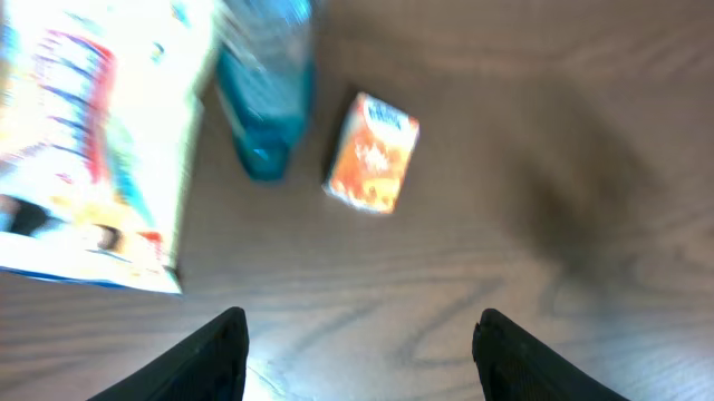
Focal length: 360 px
**Question:** To close the gap between the orange-and-white snack packet at (x=380, y=129) and the bottle at (x=266, y=66) by moving only the orange-and-white snack packet at (x=380, y=129), which way should the arm slide it in the image, right or left?
**Answer:** left

**Question:** Turn the picture a quarter turn counterclockwise: would the orange-and-white snack packet at (x=380, y=129) be above or below the bottle at (x=266, y=66)?
**Answer:** above

**Question:** Which of the bottle at (x=266, y=66) or the orange-and-white snack packet at (x=380, y=129) could a straight wire from the camera reach only using the longer length?
**Answer:** the orange-and-white snack packet

